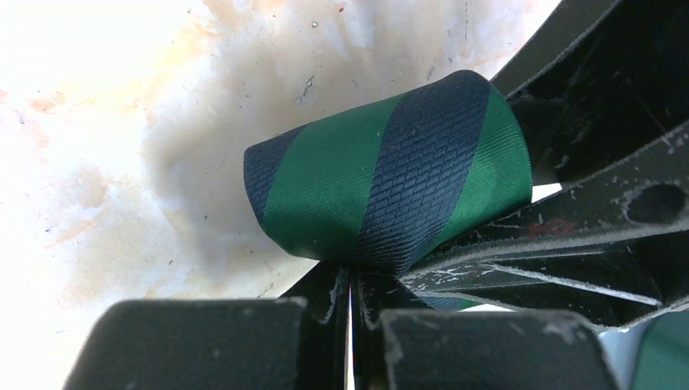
the doubled fabric at pixel 383,178 overall length ... 6.7 centimetres
gripper opening for the doubled fabric at pixel 383,178 ... 4.3 centimetres
estimated depth of the doubled fabric at pixel 383,178 ... 8.2 centimetres
